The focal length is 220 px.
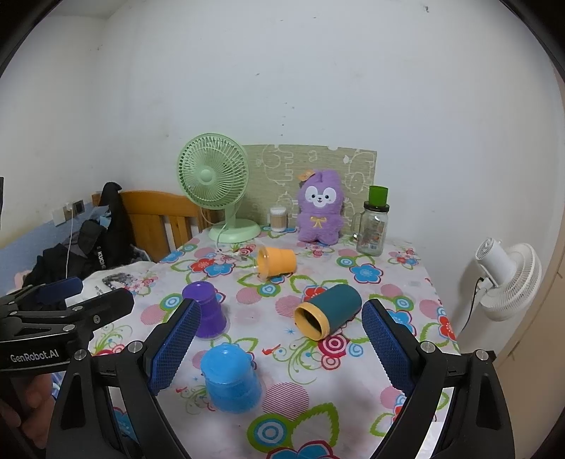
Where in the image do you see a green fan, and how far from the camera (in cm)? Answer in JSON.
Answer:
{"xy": [215, 184], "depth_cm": 54.6}

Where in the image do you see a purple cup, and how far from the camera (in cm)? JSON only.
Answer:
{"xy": [207, 309], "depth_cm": 30.1}

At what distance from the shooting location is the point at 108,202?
2.694ft

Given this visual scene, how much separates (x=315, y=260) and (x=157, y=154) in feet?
2.629

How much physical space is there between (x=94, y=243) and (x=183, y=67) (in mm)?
859

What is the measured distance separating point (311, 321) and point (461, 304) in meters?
0.817

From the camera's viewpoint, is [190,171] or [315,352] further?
[190,171]

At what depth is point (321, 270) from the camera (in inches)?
20.19

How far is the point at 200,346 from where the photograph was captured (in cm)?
30.3

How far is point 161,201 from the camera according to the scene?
0.839 m

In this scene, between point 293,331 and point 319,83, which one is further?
point 319,83

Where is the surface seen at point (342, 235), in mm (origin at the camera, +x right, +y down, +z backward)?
(207, -22, -708)

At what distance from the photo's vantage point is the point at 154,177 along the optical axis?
838mm

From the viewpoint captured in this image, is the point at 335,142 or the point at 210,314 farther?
the point at 335,142

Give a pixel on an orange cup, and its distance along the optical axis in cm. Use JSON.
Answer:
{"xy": [277, 261], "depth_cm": 46.0}

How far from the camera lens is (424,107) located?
47.7cm

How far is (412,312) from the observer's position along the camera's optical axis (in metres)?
0.356

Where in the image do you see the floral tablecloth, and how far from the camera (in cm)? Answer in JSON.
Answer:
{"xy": [353, 381], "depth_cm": 24.4}

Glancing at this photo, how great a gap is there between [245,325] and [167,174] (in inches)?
30.19

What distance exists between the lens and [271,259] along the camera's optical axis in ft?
1.486

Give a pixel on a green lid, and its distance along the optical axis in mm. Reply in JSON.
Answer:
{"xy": [378, 195], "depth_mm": 515}

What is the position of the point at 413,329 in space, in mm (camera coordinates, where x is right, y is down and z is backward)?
(241, 159, -319)

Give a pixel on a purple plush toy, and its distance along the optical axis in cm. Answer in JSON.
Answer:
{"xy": [319, 208], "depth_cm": 61.5}
